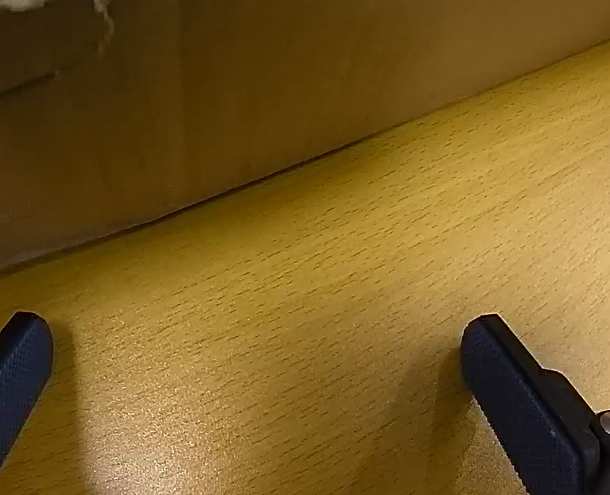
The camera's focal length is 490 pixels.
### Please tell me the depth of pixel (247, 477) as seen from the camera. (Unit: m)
Around 0.106m

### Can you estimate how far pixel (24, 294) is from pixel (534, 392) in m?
Around 0.127m

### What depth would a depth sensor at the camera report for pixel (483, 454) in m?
Around 0.113m

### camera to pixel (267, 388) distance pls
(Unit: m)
Around 0.116m

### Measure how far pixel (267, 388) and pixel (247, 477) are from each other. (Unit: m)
Around 0.023m

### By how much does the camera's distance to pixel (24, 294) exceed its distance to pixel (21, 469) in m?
Around 0.020m

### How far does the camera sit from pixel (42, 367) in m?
Around 0.100m

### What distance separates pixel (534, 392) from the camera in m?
Around 0.083m

